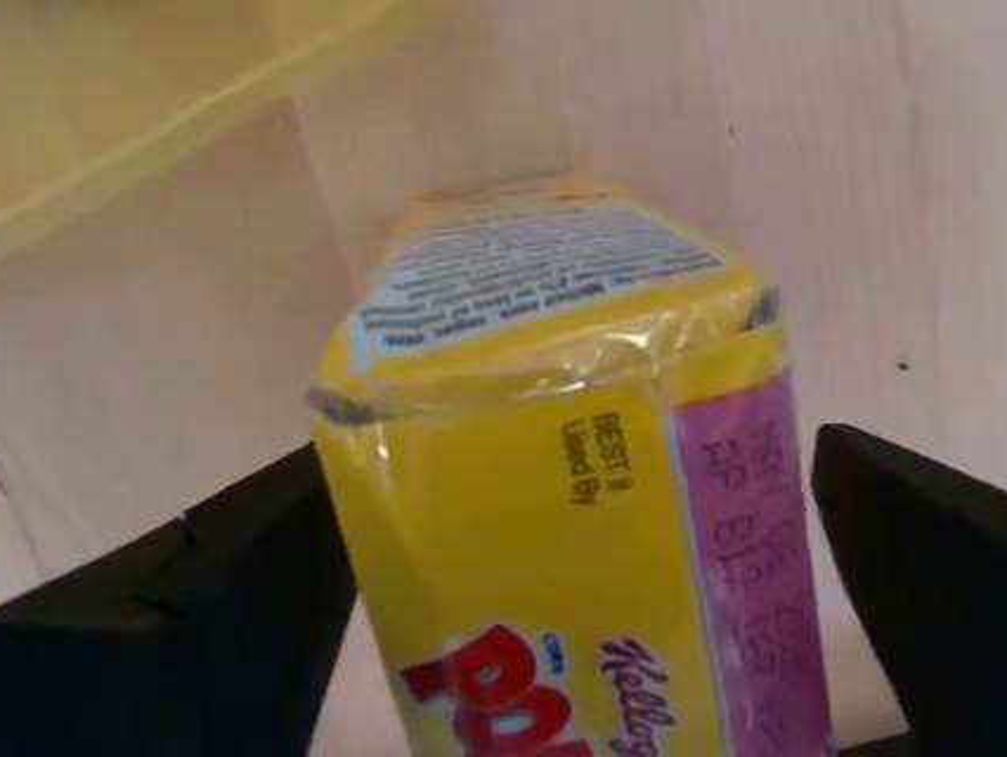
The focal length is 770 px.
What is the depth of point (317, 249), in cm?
18.0
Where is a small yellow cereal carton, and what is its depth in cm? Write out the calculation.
Pixel: (561, 495)
Edge pixels: (336, 508), (798, 453)
Size in pixels = √((798 - 336)² + (508 - 453)²) = 465 px
True size ≈ 4.1 cm
Distance = focal length × true size / size in pixels = 770 × 4.1 / 465 = 6.8 cm
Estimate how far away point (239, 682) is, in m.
0.066
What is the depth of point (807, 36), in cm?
17.7
